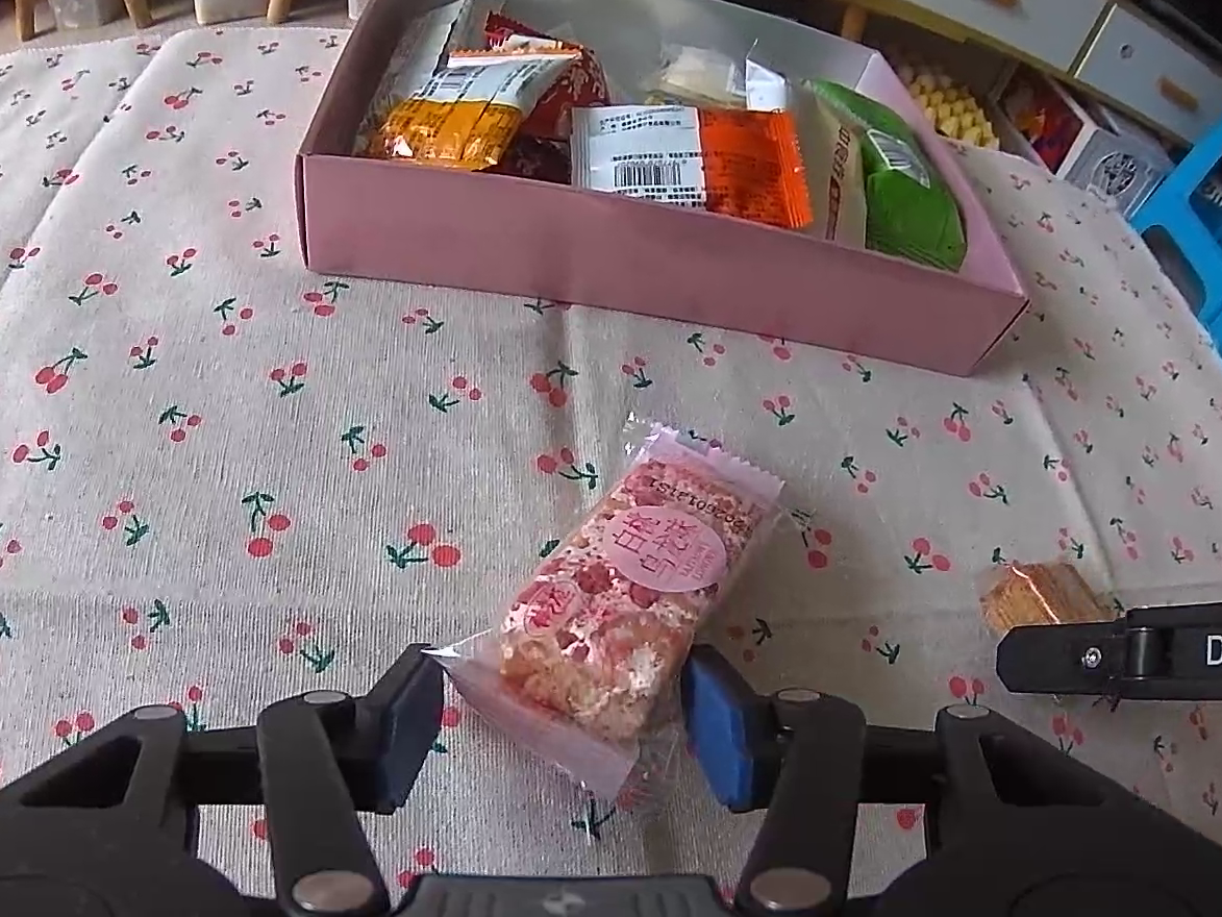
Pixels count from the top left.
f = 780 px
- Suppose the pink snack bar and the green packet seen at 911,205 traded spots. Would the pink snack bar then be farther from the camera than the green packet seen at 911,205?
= yes
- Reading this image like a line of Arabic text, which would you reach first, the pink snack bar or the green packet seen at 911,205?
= the green packet
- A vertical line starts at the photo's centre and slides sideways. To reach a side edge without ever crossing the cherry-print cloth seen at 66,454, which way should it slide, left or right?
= right
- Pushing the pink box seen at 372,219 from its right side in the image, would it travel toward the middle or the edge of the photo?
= the edge
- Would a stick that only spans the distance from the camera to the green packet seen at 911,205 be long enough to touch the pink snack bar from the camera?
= yes
